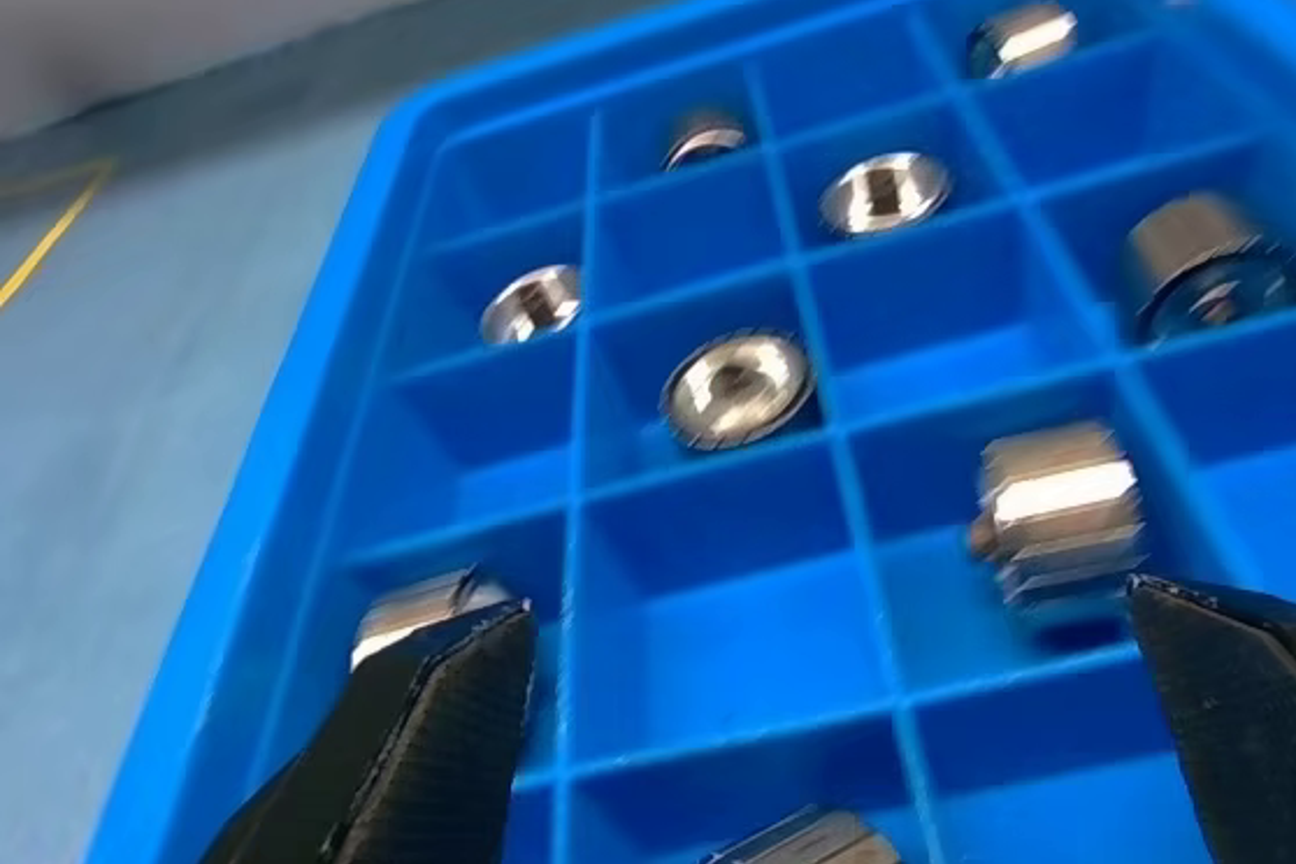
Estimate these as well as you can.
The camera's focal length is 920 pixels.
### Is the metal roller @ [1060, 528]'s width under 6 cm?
Yep.

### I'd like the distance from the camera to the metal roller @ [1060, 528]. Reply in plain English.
The metal roller @ [1060, 528] sits 151 mm from the camera.

